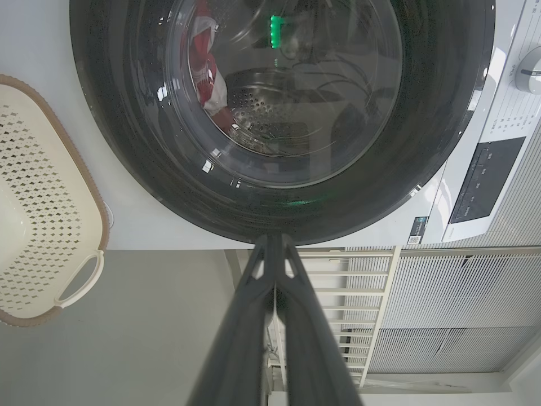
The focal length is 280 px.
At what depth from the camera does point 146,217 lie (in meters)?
0.550

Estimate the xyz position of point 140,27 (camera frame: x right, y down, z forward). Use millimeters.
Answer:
(-155, -209, 321)

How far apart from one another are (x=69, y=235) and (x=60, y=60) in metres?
0.287

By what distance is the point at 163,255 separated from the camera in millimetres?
954

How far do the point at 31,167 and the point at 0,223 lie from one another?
10.1 centimetres

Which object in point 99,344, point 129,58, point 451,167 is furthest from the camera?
point 99,344

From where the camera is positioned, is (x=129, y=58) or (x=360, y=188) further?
(x=360, y=188)

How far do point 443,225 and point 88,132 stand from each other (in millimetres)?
630

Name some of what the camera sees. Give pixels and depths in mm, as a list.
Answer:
- door [127, 141]: 396 mm

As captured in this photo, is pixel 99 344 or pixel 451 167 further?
pixel 99 344

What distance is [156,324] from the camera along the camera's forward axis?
2.934 feet

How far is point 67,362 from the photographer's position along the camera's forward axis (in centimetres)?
55.5

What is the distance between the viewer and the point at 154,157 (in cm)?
41.3

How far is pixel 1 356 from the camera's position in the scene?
0.429m

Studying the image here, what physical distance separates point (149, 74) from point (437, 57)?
14.09 inches

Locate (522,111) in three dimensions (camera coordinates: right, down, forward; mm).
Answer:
(346, -126, 362)

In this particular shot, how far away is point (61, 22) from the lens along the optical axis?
0.350 meters

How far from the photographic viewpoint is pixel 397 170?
0.400m
